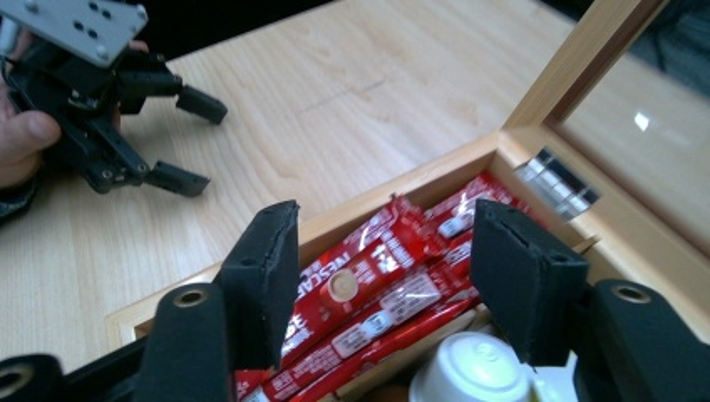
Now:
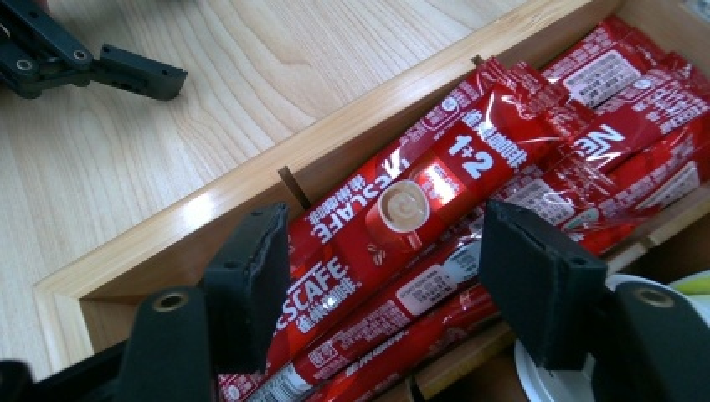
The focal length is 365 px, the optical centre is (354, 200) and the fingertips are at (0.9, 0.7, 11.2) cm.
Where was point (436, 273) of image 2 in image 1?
[357, 330]
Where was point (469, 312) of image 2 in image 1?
[377, 353]
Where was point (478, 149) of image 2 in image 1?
[388, 255]
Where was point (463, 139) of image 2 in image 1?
[380, 248]
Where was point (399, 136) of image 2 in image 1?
[345, 239]
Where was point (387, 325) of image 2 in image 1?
[325, 363]
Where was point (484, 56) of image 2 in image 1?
[398, 194]
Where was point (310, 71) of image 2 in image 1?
[300, 183]
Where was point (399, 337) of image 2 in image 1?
[333, 371]
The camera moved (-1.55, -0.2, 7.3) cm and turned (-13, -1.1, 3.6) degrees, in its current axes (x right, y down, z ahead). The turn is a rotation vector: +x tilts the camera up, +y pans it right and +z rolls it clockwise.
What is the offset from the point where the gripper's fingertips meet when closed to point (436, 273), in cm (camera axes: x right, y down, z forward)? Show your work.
In image 1: (357, 330)
Lens distortion: small
With the camera's turn undone = (357, 330) rotated by (13, 1.1, -3.6) degrees = (369, 242)
Shift in x = 369 - 436 = -67 px
Pixels from centre = 369 - 354 = 15 px
Depth = (focal length · move right - pixels from centre · move ahead) / shift = (365 · (-1.55) - 15 · 7.3) / (-67) = (-565.75 - 109.5) / (-67) = -675.25 / (-67) = 10.1 cm
Right of the camera = (x - centre x) · depth / focal length = (436 - 354) · 10.1 / 365 = 2.3 cm
Down from the camera = (y - centre y) · depth / focal length = (273 - 200) · 10.1 / 365 = 2.0 cm
Offset = (right, down, depth) - fingertips = (2.3, 2.0, 10.1) - (0.9, 0.7, 11.2) = (1.4, 1.3, -1.1) cm
Between the fingers? yes
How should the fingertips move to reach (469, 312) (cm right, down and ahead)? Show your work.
In image 1: (377, 353)
Lens distortion: small
With the camera's turn undone = (377, 353) rotated by (13, 1.1, -3.6) degrees = (389, 261)
Shift in x = 389 - 469 = -80 px
Pixels from centre = 389 - 354 = 35 px
Depth = (focal length · move right - pixels from centre · move ahead) / shift = (365 · (-1.55) - 35 · 7.3) / (-80) = (-565.75 - 255.5) / (-80) = -821.25 / (-80) = 10.3 cm
Right of the camera = (x - centre x) · depth / focal length = (469 - 354) · 10.3 / 365 = 3.2 cm
Down from the camera = (y - centre y) · depth / focal length = (312 - 200) · 10.3 / 365 = 3.2 cm
Offset = (right, down, depth) - fingertips = (3.2, 3.2, 10.3) - (0.9, 0.7, 11.2) = (2.3, 2.5, -0.9) cm
Between the fingers? no
